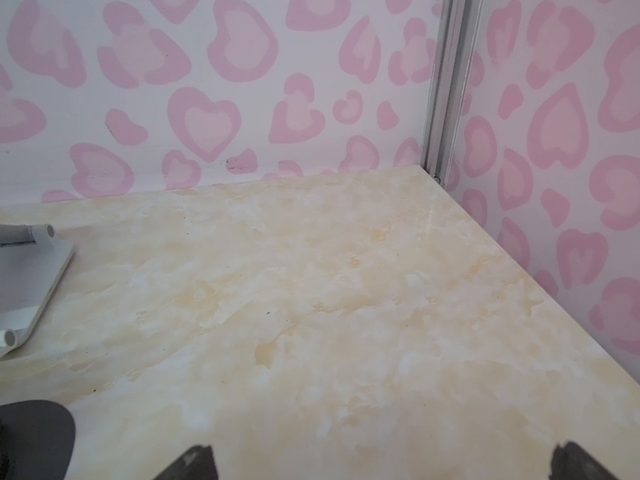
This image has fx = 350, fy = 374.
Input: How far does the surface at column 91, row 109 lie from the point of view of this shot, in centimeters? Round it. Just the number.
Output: 40
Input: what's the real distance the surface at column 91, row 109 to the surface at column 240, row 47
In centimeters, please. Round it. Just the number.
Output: 16
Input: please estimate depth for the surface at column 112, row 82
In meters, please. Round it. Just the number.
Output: 0.40
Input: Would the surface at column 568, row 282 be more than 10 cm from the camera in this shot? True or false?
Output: true
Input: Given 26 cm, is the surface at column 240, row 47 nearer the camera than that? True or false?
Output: false
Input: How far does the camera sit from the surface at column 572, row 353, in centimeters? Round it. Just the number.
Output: 22
